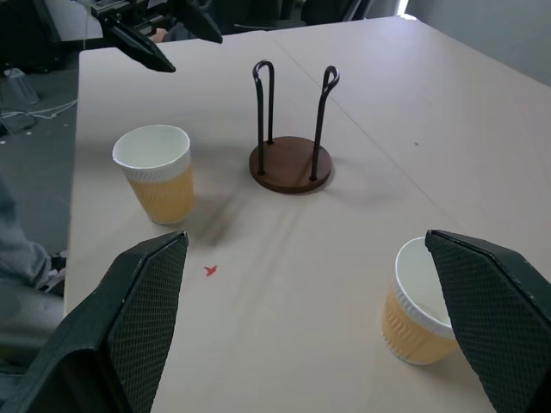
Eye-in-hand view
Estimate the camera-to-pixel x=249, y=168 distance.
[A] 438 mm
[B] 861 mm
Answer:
A
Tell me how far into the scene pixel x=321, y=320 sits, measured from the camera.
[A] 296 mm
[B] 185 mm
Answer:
A
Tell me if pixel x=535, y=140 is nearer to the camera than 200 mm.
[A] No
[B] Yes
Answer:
A
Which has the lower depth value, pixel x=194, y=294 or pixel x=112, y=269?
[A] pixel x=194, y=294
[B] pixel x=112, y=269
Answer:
B
